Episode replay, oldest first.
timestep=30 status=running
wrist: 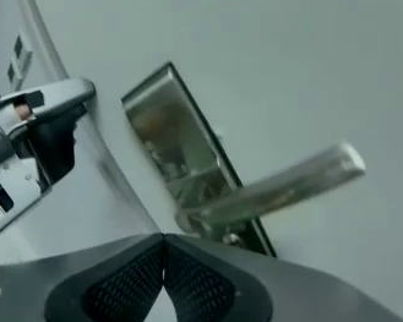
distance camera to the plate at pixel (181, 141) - 17.5 cm.
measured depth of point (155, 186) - 21.2 cm.
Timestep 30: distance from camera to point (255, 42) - 13.4 cm.
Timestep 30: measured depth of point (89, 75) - 18.5 cm.
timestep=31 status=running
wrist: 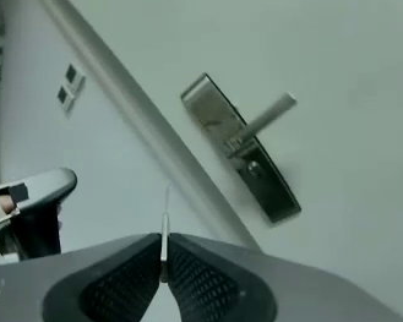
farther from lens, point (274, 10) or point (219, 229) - Point (219, 229).
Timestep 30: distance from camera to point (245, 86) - 15.1 cm.
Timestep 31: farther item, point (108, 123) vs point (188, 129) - Point (108, 123).
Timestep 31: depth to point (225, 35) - 29.3 cm.
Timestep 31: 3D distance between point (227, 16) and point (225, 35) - 3.5 cm.
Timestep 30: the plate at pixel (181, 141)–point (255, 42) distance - 10.9 cm.
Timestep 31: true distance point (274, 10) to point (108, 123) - 53.1 cm.
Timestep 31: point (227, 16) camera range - 27.9 cm.
